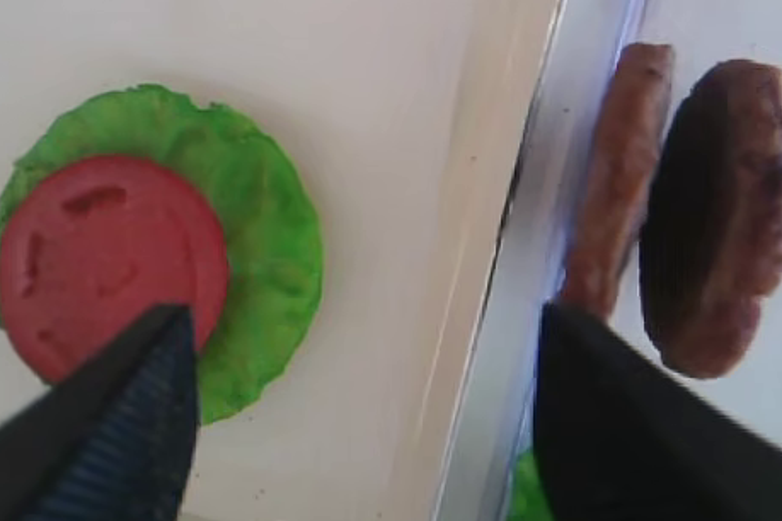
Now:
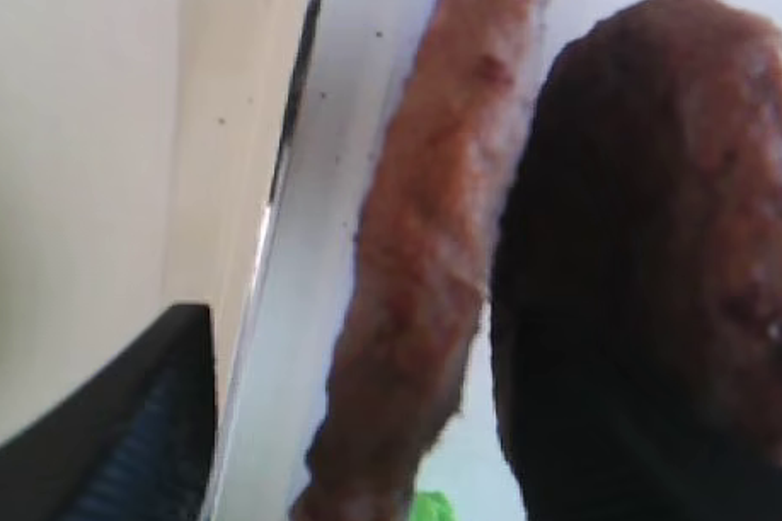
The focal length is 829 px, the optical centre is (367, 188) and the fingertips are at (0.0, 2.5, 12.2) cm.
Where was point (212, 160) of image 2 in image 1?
[466, 181]
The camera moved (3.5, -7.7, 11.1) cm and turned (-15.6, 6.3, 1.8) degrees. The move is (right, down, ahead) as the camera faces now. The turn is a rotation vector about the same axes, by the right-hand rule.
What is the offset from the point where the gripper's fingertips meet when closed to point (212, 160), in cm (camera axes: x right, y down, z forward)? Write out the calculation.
Match in image 1: (466, 181)
Lens distortion: small
With the camera's turn undone = (466, 181) rotated by (15.6, -6.3, -1.8) degrees = (372, -52)
Shift in y = -52 − 160 = -212 px
Pixels from centre = -52 − 188 = -240 px
Depth = (focal length × move down − pixels from centre × move ahead) / shift = (829 × (-7.7) − (-240) × 11.1) / (-212) = (-6383.3 − (-2664)) / (-212) = -3719.3 / (-212) = 17.5 cm
Right of the camera = (x − centre x) × depth / focal length = (212 − 367) × 17.5 / 829 = -3.3 cm
Down from the camera = (y − centre y) × depth / focal length = (160 − 188) × 17.5 / 829 = -0.6 cm
Offset = (right, down, depth) − fingertips = (-3.3, -0.6, 17.5) − (0.0, 2.5, 12.2) = (-3.3, -3.1, 5.3) cm
Would closing now pinch that exact spot? no
